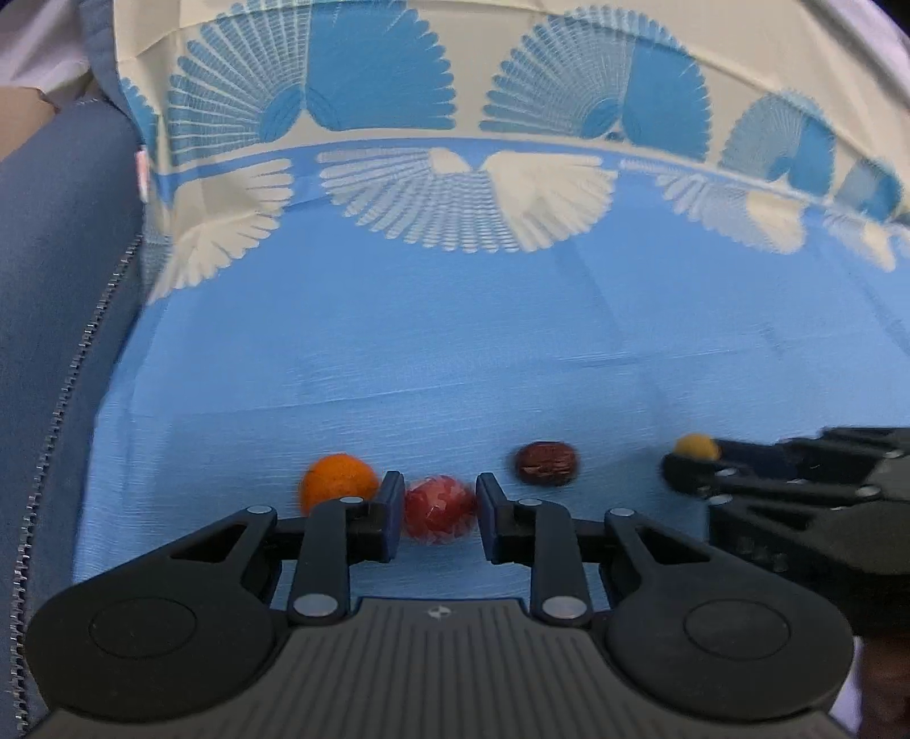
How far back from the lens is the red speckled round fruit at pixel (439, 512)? 13.6cm from the camera.
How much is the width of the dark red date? Maybe 2.2cm.
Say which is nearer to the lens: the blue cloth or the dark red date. The dark red date is closest.
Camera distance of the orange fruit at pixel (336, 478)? Roughly 17.0cm.
